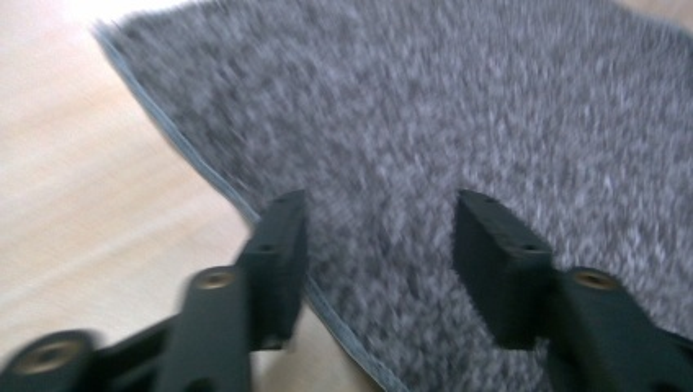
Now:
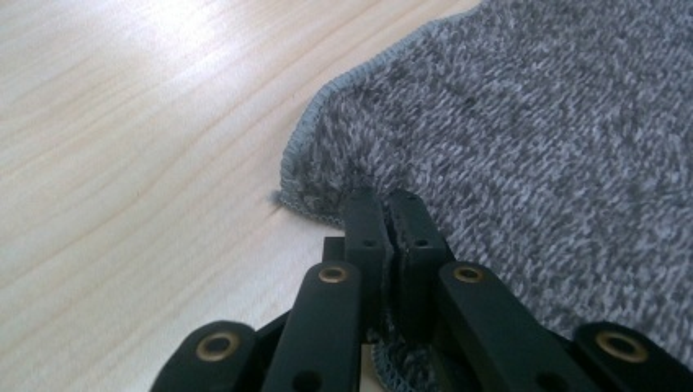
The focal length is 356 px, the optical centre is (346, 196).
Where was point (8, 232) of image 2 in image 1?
out of view
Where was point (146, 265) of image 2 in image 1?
out of view
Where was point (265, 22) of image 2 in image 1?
out of view
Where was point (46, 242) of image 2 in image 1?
out of view
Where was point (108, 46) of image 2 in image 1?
out of view
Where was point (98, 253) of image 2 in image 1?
out of view
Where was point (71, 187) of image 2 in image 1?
out of view
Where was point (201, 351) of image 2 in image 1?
on the gripper
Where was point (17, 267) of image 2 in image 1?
out of view
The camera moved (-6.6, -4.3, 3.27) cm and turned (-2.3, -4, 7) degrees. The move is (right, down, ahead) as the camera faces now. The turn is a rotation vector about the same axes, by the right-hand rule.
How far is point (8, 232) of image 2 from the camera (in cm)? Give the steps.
Same point in image 1: out of view, so can't triangulate
Estimated depth ≈ 11.1 cm
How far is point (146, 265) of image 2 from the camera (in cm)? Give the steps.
Same point in image 1: out of view, so can't triangulate
Estimated depth ≈ 10.9 cm
